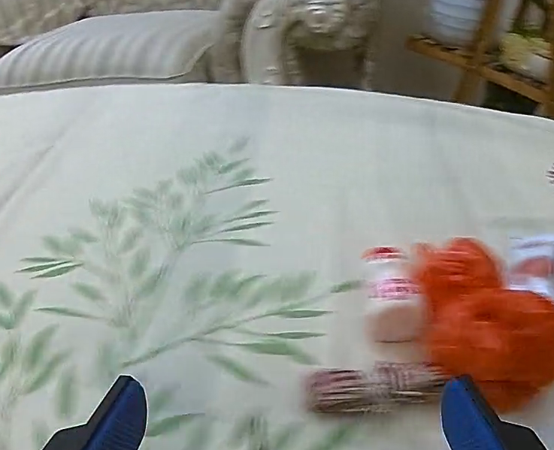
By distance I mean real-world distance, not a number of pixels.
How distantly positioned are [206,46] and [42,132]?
705 millimetres

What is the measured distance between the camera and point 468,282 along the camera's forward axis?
17.1 cm

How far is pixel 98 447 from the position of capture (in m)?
0.081

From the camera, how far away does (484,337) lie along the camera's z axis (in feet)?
0.464

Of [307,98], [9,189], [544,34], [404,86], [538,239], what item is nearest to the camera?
[538,239]

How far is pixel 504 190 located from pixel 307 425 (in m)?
0.207

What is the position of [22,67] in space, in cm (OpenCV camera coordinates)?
(-60.3, -38.5, 94.0)

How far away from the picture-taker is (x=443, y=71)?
4.495 ft

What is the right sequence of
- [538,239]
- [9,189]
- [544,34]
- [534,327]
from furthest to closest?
1. [544,34]
2. [9,189]
3. [538,239]
4. [534,327]

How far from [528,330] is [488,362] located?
0.018 metres

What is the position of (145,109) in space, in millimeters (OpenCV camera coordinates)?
(-107, -96, 361)

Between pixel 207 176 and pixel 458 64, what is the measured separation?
2.851ft

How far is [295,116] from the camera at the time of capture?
1.138 feet

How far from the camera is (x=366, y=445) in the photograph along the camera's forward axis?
0.487 ft

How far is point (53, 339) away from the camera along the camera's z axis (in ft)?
0.596

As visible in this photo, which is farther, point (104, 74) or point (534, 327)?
point (104, 74)

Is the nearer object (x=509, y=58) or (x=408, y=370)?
(x=408, y=370)

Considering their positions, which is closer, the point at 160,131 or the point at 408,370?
the point at 408,370

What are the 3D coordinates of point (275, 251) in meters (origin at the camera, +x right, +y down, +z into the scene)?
(-0.001, 0.013, 0.229)

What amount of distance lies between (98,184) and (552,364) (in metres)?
0.263

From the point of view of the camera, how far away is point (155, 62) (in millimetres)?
892

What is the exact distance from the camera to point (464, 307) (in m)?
0.151

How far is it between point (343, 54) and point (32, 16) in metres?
0.972
